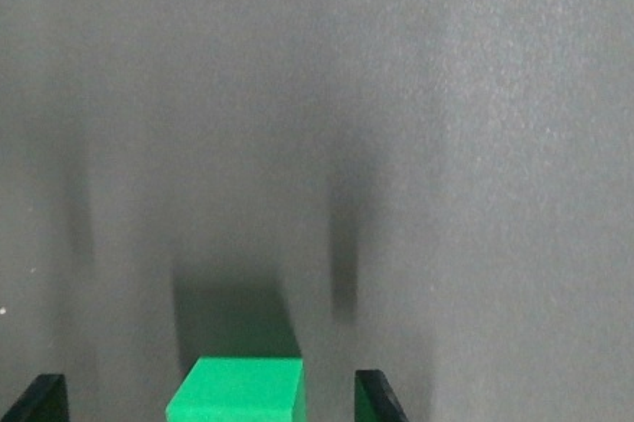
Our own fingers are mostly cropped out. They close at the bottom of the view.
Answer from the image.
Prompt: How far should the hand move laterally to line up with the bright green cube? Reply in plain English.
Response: That's 0.3 in right.

